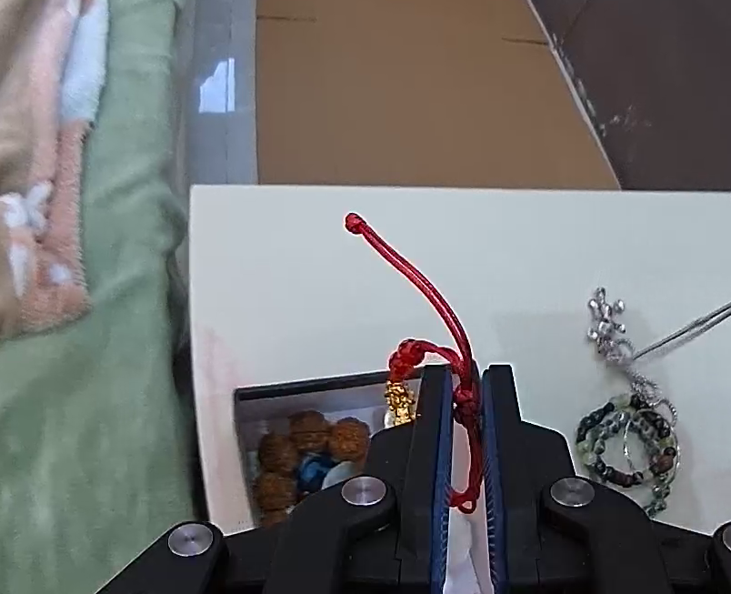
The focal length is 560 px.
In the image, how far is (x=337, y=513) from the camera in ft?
0.262

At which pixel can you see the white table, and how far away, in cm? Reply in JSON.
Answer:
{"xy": [512, 241], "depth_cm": 34.6}

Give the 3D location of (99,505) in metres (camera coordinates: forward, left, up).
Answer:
(0.234, 0.130, -0.100)

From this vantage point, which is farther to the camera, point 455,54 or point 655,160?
point 455,54

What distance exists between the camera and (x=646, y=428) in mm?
304

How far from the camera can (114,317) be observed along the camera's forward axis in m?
0.276

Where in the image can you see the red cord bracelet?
[466,396]

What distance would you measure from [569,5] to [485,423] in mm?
1296

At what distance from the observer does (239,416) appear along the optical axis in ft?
0.710

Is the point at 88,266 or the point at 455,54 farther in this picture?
the point at 455,54

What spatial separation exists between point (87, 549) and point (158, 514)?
0.042 metres

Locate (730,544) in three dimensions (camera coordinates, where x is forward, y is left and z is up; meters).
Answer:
(0.061, -0.049, -0.037)

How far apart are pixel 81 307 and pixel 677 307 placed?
377mm

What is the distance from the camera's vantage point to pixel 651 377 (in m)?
0.325

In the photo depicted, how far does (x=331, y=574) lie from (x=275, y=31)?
3.614 feet

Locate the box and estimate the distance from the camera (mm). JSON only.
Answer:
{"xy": [295, 396], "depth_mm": 228}

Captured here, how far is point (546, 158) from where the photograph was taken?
39.98 inches

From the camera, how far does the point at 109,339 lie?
27.0 centimetres

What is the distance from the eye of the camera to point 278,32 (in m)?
1.003

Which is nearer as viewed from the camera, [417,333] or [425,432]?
[425,432]
